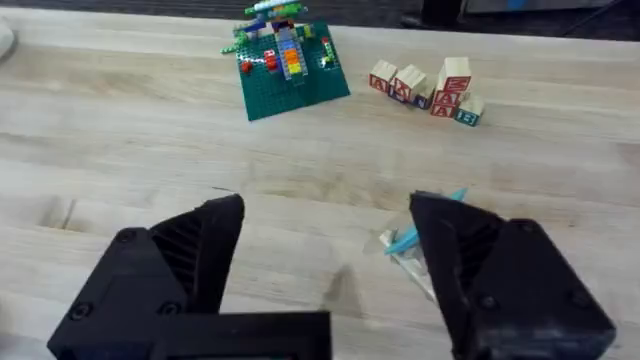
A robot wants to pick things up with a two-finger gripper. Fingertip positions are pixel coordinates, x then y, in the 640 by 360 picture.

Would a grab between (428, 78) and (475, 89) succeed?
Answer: Yes

